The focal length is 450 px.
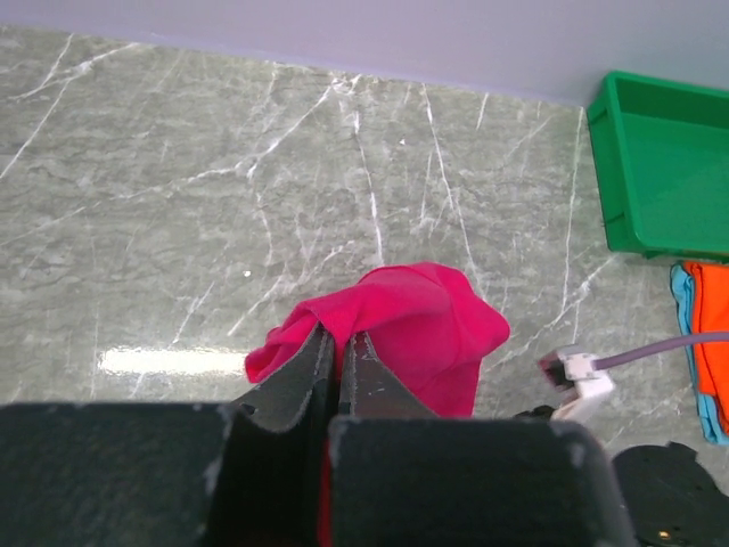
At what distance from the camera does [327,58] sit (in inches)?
21.78

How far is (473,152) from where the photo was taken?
22.57 inches

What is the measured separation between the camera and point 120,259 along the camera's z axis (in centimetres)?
44.5

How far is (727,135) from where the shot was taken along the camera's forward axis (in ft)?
2.242

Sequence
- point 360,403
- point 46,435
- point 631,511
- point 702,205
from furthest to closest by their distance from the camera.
point 702,205 → point 631,511 → point 360,403 → point 46,435

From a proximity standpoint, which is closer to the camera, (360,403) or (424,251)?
(360,403)

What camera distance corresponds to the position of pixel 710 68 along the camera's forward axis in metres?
0.585

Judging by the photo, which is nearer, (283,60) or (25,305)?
(25,305)

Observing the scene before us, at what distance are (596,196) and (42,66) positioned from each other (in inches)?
26.98

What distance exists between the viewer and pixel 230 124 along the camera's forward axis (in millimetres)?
510

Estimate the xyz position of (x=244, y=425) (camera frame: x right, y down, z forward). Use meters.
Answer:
(-0.011, 0.014, 0.040)

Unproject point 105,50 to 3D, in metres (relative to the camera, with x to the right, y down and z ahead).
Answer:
(-0.293, -0.257, 0.502)

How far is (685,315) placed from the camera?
0.568 metres

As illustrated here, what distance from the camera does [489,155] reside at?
1.894 ft

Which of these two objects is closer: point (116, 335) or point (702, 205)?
point (116, 335)

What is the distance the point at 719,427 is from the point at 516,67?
50.6cm

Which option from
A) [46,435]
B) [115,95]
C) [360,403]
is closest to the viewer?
[46,435]

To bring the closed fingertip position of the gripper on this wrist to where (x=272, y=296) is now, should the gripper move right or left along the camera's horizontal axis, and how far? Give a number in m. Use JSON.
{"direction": "left", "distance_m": 0.088}

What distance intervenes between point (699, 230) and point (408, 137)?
1.429 feet

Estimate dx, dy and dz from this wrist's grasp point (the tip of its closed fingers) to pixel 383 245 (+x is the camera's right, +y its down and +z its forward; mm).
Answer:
(29, -53, 362)

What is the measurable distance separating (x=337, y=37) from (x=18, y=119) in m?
0.356

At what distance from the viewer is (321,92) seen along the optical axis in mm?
548

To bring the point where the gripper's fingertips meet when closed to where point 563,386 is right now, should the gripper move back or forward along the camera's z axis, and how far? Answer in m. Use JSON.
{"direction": "forward", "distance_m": 0.190}

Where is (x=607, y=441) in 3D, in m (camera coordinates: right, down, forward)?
(0.281, 0.189, 0.506)

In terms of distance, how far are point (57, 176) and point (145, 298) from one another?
0.159 m

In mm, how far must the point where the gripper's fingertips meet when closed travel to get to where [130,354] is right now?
354

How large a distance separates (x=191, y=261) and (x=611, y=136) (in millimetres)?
539
